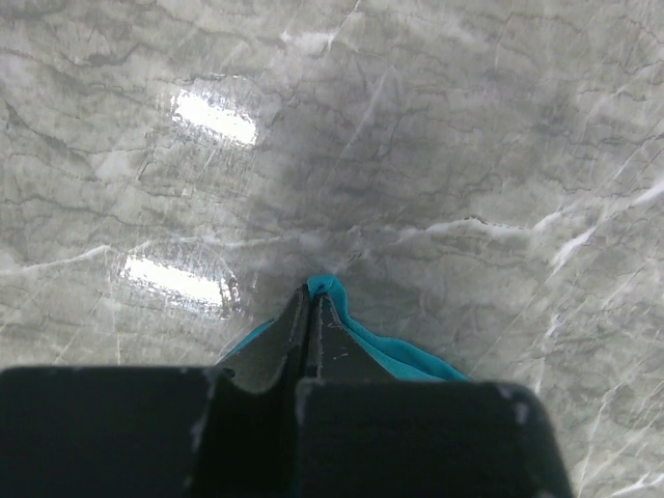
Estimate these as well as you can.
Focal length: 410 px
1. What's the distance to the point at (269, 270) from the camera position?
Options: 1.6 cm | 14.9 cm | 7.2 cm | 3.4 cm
14.9 cm
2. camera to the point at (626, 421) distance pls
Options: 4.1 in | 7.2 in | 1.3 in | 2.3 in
7.2 in
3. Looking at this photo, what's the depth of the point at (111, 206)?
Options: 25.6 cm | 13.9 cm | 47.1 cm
13.9 cm
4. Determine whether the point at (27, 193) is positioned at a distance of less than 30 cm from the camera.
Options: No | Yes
Yes
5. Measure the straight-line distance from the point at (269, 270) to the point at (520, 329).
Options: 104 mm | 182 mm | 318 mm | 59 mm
104 mm
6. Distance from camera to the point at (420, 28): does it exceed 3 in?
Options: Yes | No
Yes
